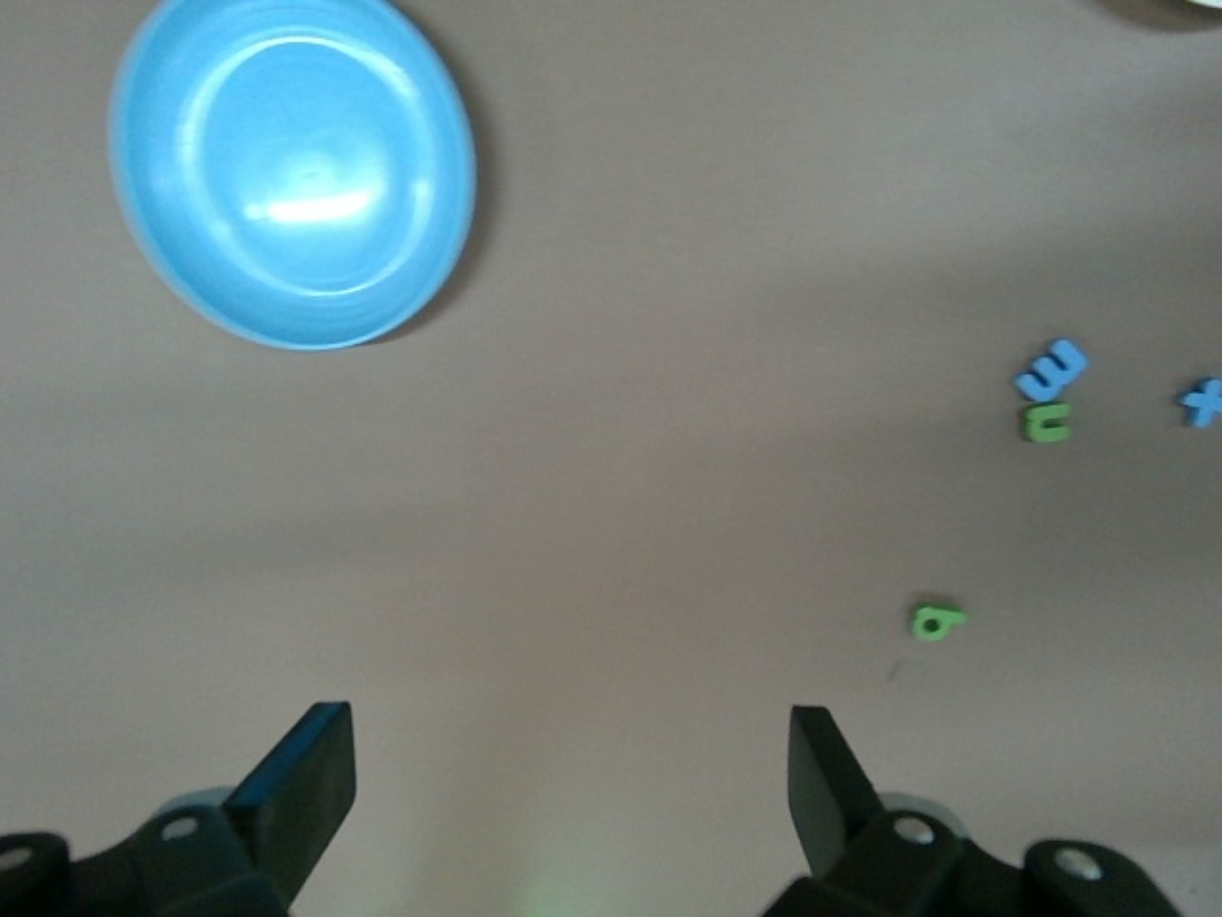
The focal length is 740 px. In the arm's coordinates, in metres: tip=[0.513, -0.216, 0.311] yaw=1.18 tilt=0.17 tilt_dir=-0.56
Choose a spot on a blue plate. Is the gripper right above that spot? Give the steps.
Blue plate: at (293, 170)
Going straight down, the gripper lands at: (614, 438)
Offset right in the image ≈ -0.182 m
Offset up in the image ≈ 0.163 m
Image right, in the arm's axes = (cos(yaw), sin(yaw)) = (cos(1.18), sin(1.18)) = (0.381, 0.925)
Image up, in the arm's axes = (-sin(yaw), cos(yaw)) = (-0.925, 0.381)
Move = offset right × image right + offset up × image up = -0.182 × (0.381, 0.925) + 0.163 × (-0.925, 0.381) = (-0.220, -0.106) m
Goal = tip + move = (0.513, -0.216) + (-0.220, -0.106) = (0.293, -0.322) m
Distance to move = √((-0.220)² + (-0.106)²) = 0.244 m
Lined up (within 0.02 m)? 0.244 ≥ 0.02, so no
